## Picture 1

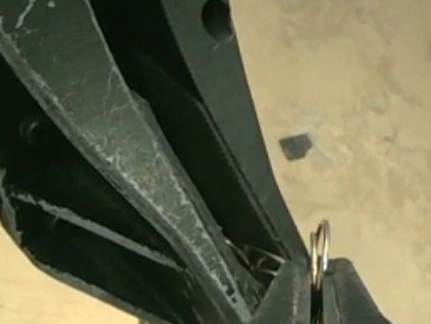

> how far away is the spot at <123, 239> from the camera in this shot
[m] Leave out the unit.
0.167
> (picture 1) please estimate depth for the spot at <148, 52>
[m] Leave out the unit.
0.167
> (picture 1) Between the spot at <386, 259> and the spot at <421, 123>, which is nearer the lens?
spot at <386, 259>
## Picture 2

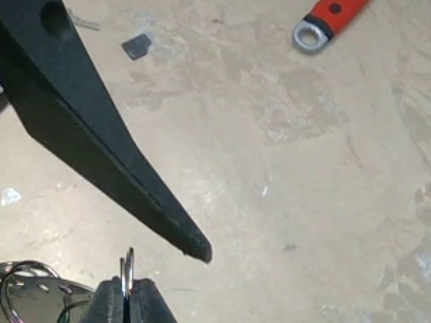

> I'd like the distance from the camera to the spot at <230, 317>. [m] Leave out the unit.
0.471
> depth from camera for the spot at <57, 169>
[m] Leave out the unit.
0.513
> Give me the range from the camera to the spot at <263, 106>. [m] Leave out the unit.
0.569
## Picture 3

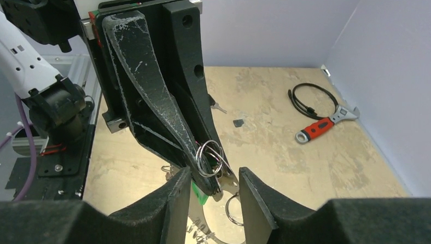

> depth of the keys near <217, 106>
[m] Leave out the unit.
0.645
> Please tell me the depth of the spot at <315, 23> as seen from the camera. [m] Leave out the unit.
0.742
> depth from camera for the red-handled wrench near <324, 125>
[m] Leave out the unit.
0.637
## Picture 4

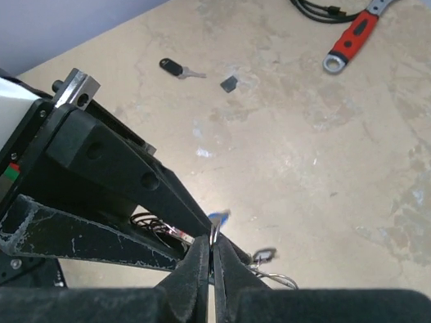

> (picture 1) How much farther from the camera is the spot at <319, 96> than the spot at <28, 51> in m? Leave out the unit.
0.514
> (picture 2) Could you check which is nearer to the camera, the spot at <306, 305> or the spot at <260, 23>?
spot at <306, 305>
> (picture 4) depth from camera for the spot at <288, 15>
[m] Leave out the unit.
0.625
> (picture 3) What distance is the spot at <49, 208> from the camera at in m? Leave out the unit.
0.034
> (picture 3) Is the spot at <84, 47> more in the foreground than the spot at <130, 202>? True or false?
False
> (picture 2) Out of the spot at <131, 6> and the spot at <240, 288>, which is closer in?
spot at <240, 288>
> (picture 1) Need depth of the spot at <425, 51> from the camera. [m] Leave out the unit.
0.709
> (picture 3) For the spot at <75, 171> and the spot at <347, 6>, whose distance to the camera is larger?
spot at <347, 6>
